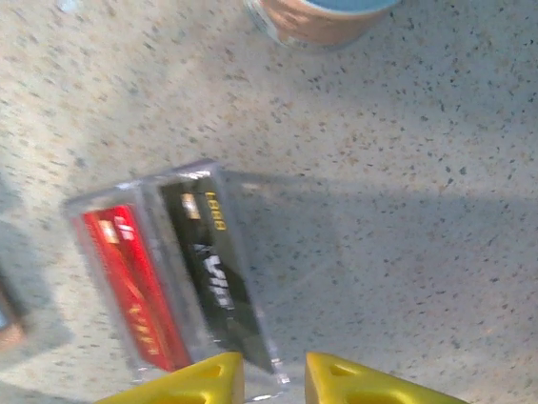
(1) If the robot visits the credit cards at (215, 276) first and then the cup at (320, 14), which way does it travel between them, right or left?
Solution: right
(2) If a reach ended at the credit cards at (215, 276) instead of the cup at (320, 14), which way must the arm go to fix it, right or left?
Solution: right
